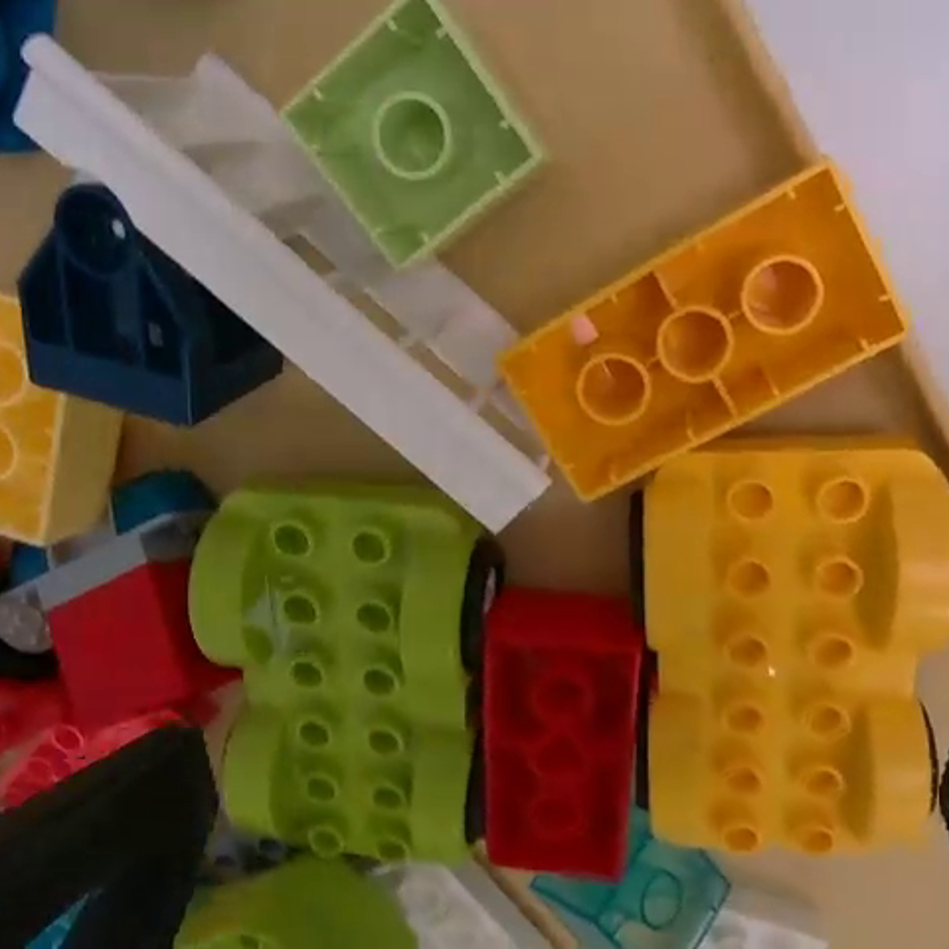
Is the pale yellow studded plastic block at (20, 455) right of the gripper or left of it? left
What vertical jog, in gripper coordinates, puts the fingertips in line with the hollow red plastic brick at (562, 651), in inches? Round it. down 1 inch
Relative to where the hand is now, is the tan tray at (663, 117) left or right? right
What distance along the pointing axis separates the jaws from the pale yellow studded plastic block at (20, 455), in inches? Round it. 3 inches
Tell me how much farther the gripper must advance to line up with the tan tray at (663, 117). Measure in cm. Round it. 9 centimetres
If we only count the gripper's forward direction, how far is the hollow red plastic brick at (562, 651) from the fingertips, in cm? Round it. 5 centimetres
